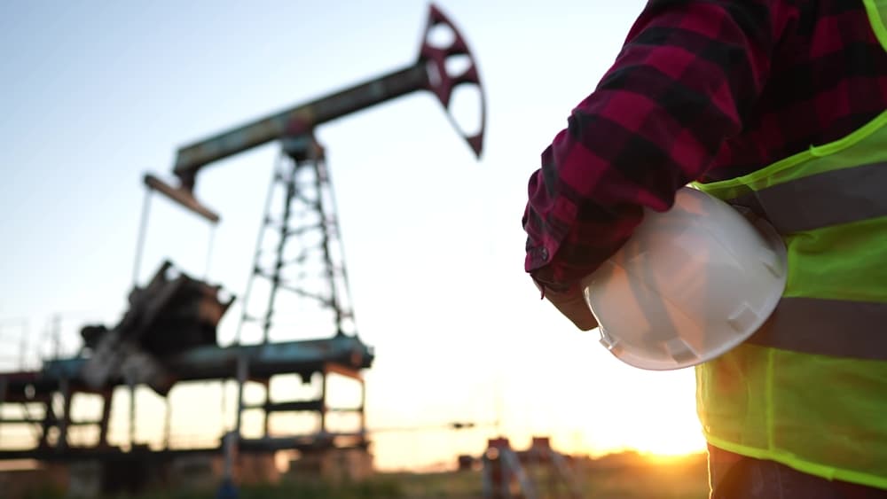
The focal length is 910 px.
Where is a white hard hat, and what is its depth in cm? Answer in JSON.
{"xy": [687, 284], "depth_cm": 103.1}
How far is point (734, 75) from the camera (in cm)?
87.2
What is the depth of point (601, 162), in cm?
86.4
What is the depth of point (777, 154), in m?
0.96
